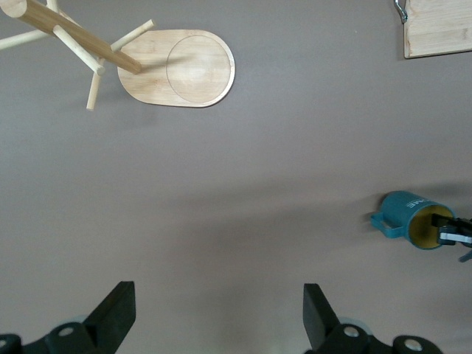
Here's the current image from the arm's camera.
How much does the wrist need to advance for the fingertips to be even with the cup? 301 mm.
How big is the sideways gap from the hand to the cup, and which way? Right 284 mm.
